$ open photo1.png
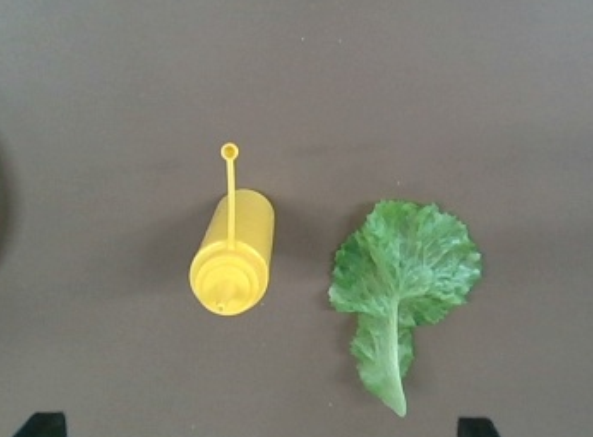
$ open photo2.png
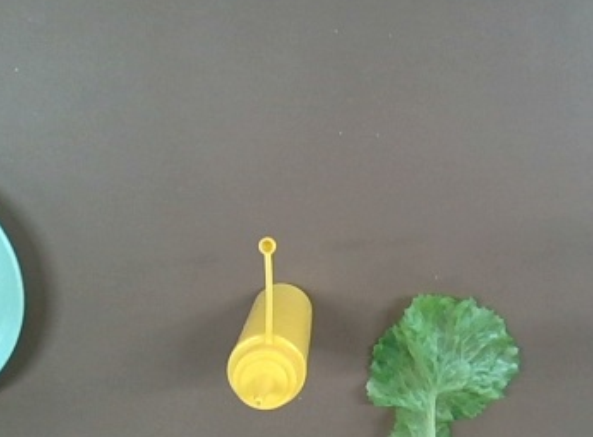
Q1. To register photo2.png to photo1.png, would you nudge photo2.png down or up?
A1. Up.

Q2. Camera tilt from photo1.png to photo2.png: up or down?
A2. Up.

